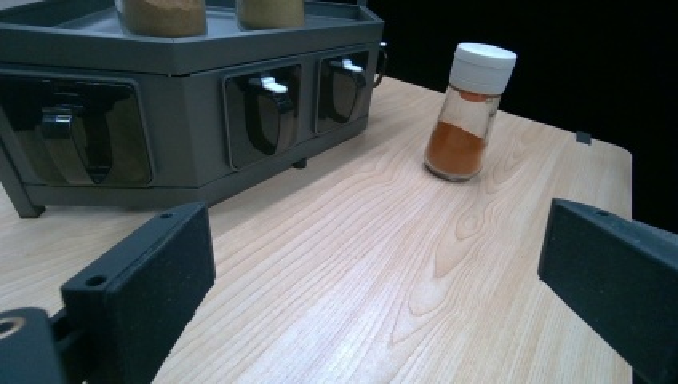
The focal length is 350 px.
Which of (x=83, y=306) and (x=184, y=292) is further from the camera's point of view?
(x=184, y=292)

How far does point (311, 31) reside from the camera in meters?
0.334

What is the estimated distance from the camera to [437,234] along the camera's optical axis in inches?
12.60

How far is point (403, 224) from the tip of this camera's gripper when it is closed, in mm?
223

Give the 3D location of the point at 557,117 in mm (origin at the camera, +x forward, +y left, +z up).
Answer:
(808, -508, 176)

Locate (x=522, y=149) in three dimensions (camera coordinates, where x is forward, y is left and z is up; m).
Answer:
(0.506, -0.266, 0.063)

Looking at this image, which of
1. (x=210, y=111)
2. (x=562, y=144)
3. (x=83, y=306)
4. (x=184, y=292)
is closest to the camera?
(x=83, y=306)

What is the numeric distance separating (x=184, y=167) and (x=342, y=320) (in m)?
0.177

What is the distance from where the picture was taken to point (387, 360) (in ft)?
0.703

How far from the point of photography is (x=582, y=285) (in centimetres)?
8.2

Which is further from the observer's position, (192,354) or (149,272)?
(192,354)

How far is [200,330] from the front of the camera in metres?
0.219

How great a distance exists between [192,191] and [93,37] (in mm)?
129

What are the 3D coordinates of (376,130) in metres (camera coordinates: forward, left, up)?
(0.514, -0.054, 0.092)

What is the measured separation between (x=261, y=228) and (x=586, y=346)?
0.257 m

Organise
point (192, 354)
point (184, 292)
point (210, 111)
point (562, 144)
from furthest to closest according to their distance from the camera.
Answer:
point (562, 144) → point (210, 111) → point (192, 354) → point (184, 292)

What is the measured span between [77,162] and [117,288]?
23.4cm

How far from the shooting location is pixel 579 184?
0.436 metres

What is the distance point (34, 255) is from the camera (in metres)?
0.259

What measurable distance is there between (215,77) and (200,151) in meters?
0.060

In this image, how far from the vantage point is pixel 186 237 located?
81 mm

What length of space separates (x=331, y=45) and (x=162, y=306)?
1.129ft

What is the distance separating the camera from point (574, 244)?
84 mm

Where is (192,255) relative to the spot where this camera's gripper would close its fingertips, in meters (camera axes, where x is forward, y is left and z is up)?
(-0.030, 0.045, -0.008)

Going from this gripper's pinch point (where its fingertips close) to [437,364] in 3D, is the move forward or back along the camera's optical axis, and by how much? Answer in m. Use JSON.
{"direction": "forward", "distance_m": 0.102}

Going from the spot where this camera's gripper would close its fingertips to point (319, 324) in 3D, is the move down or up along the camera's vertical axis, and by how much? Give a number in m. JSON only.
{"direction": "down", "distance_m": 0.080}

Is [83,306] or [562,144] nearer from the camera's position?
[83,306]
